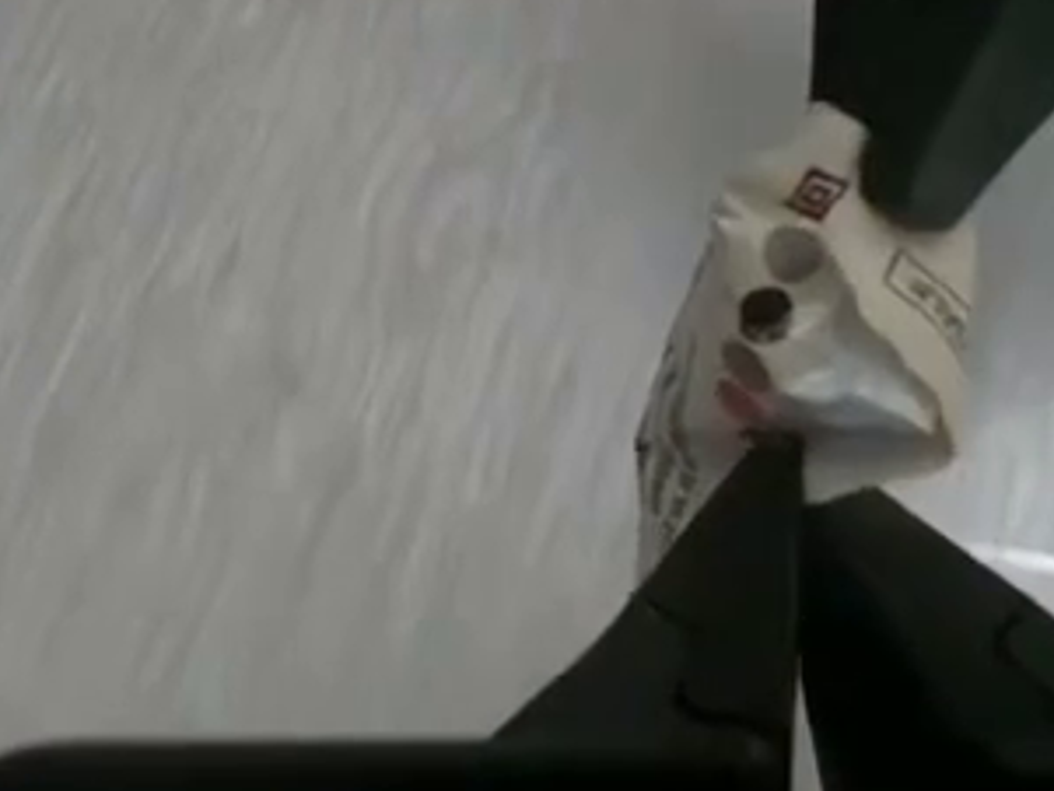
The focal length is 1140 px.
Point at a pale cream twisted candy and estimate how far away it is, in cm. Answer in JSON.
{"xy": [821, 323], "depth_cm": 9.0}
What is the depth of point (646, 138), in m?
0.206
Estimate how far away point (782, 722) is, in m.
0.060
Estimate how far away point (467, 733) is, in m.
0.182
